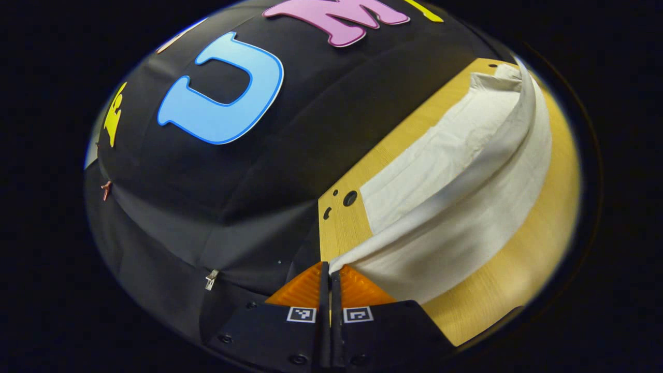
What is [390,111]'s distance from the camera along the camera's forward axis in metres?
0.40

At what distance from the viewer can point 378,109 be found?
1.273ft

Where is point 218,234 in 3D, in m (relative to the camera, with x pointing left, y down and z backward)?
(0.402, 0.179, -0.471)

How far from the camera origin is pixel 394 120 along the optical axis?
1.415 feet

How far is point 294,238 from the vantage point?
0.59 meters

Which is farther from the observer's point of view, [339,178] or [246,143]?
[339,178]

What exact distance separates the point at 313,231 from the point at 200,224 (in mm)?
432

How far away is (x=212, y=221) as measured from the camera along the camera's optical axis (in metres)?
0.47

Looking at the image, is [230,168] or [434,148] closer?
[434,148]

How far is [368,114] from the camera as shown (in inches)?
15.57

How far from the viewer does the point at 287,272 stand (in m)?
0.56

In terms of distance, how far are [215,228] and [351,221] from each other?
474mm

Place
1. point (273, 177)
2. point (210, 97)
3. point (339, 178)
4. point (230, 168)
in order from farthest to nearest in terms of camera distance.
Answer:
point (339, 178) > point (273, 177) > point (230, 168) > point (210, 97)

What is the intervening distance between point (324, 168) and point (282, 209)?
22.8 centimetres

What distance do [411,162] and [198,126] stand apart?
0.53 meters

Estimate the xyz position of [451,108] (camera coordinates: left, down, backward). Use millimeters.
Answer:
(-327, -253, -306)

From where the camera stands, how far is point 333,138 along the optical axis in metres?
0.43

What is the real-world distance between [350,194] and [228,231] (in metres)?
0.45

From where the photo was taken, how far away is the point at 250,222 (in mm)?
531

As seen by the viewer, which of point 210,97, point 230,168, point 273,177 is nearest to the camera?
point 210,97

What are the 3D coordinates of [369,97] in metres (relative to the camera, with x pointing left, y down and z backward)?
(-0.096, -0.269, -0.355)

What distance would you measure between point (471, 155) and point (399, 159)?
0.19 meters

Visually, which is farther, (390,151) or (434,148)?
(390,151)
